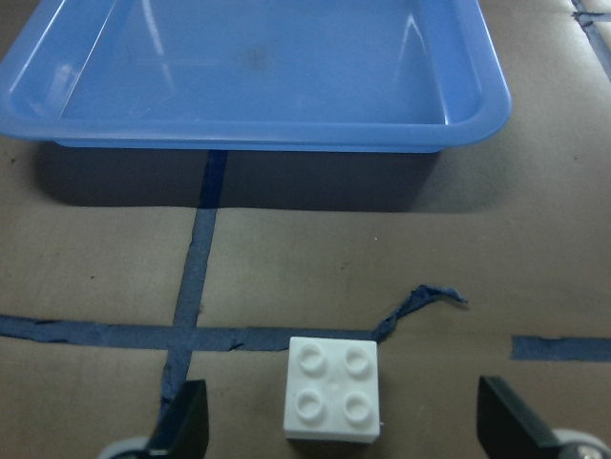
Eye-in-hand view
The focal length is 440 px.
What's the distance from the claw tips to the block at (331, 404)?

10 millimetres

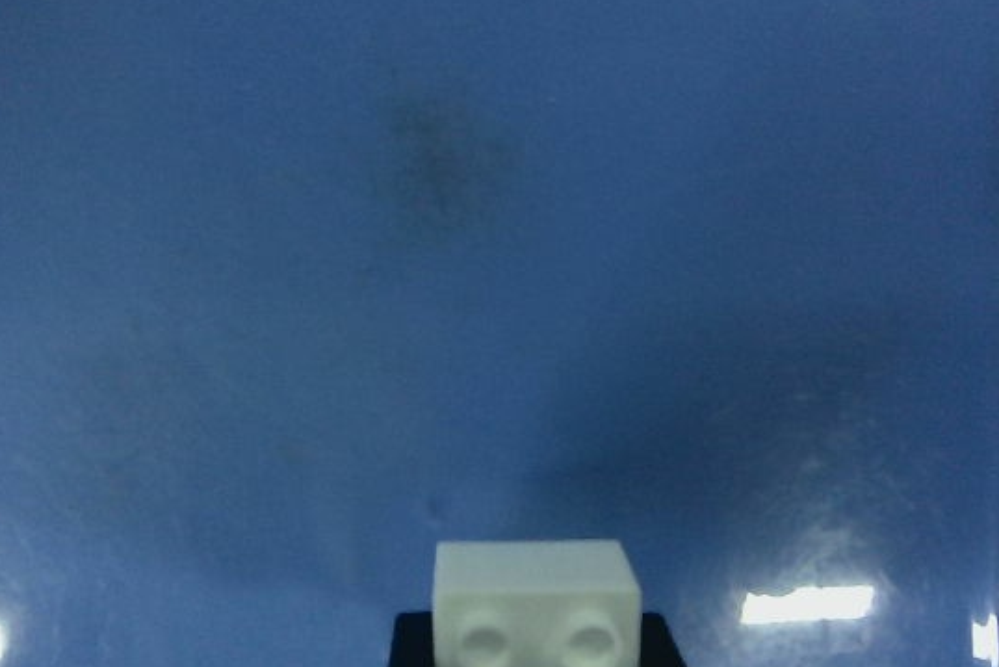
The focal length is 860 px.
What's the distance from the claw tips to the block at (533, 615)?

27 millimetres

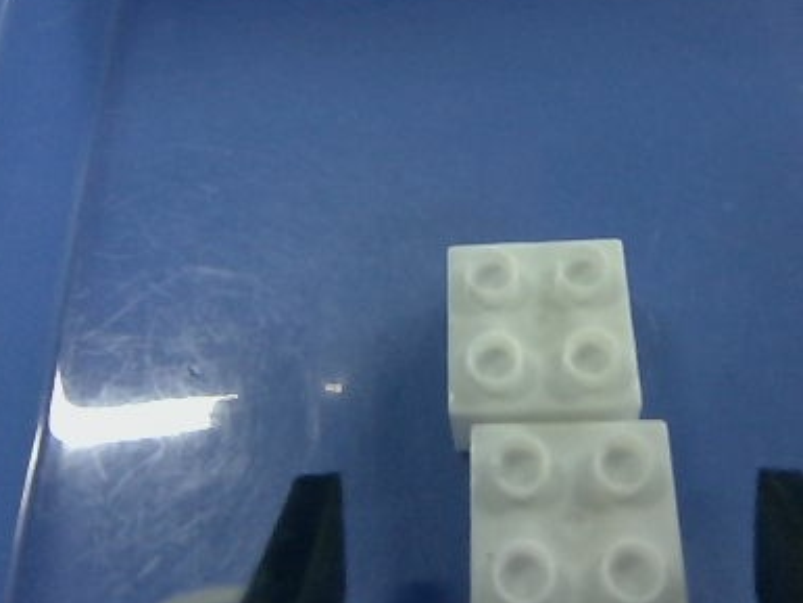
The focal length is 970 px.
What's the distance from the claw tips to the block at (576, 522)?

11 millimetres

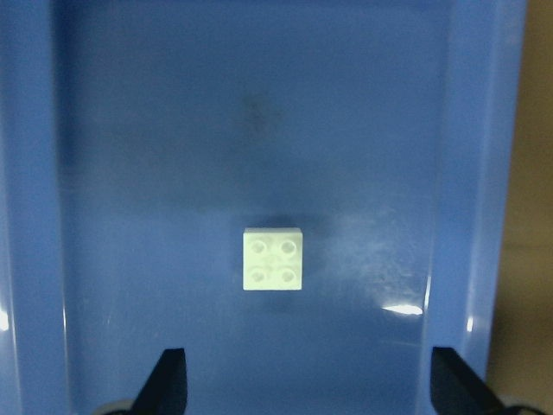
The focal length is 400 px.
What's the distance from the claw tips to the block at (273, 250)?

81 millimetres

